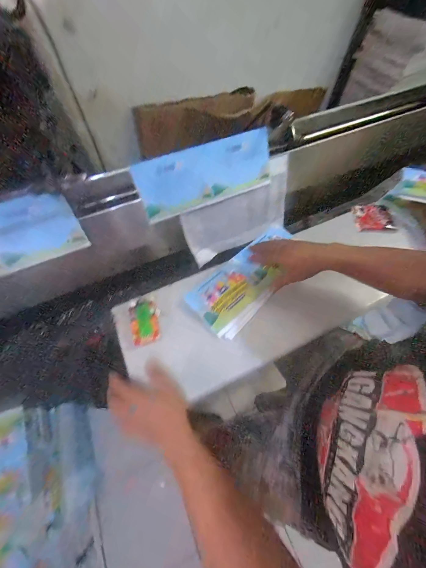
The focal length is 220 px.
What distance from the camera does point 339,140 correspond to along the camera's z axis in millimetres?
585

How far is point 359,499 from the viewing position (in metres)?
0.241

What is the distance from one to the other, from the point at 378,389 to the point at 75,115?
3.373ft

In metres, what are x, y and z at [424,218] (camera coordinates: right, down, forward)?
(0.540, -0.168, 0.573)

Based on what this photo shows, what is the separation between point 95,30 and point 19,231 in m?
0.693

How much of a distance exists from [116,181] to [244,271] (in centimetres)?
32.3

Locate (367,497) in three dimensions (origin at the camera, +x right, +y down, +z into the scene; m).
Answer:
(0.159, 0.220, 0.230)

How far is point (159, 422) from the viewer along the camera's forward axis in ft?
1.225

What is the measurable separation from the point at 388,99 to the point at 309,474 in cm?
89.5

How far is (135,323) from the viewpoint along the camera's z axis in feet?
1.517

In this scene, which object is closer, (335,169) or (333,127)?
(333,127)

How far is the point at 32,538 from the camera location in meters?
0.622

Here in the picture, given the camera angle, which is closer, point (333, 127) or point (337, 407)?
point (337, 407)

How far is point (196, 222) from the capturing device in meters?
0.549

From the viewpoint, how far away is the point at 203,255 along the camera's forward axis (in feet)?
2.001

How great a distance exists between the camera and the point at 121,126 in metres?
0.880

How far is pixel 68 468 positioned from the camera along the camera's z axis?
0.780 m

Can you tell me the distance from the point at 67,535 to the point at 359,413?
39.57 inches

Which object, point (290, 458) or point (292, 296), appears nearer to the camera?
point (290, 458)

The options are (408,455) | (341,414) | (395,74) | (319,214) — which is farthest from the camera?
(395,74)

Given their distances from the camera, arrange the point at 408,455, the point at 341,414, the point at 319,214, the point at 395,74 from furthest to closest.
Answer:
the point at 395,74
the point at 319,214
the point at 341,414
the point at 408,455

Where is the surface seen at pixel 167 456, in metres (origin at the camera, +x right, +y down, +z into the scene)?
(-0.069, 0.264, 0.343)

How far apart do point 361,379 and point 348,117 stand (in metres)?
0.633
